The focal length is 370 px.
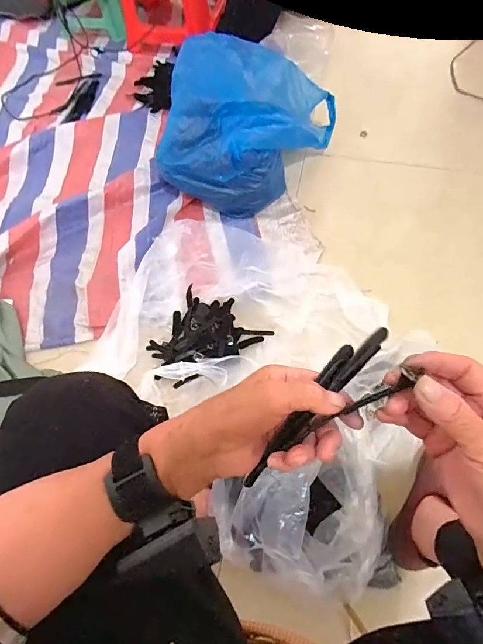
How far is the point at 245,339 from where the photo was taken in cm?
81.2

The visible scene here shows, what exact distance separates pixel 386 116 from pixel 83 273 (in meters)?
0.954

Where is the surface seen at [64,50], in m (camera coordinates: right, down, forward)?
(-0.604, -0.927, 1.276)

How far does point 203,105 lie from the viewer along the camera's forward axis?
0.839 m

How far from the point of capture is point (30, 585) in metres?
0.246

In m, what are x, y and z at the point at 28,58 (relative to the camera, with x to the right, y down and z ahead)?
(-0.737, -0.911, 1.293)

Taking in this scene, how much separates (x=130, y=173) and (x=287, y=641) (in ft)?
3.327

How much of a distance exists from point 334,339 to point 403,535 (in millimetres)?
352

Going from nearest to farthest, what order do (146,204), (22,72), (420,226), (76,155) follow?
(420,226)
(146,204)
(76,155)
(22,72)

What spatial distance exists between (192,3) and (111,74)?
1.068 feet

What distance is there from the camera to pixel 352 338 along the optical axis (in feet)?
2.402

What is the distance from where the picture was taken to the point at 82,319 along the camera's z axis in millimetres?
857

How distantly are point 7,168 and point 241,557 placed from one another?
113.8 centimetres

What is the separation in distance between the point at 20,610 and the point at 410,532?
1.868 ft

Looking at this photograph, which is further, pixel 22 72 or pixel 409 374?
pixel 22 72

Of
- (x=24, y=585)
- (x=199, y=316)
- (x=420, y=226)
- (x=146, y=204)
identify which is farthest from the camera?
(x=146, y=204)

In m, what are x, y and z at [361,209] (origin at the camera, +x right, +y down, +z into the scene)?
(0.291, -0.272, 0.904)

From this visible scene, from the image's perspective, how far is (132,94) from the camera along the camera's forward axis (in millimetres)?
1155

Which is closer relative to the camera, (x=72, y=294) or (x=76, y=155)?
(x=72, y=294)

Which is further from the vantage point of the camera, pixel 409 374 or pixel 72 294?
pixel 72 294

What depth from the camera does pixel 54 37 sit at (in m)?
1.300

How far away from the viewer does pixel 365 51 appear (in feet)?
3.711

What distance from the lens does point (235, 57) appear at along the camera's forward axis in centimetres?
86.0
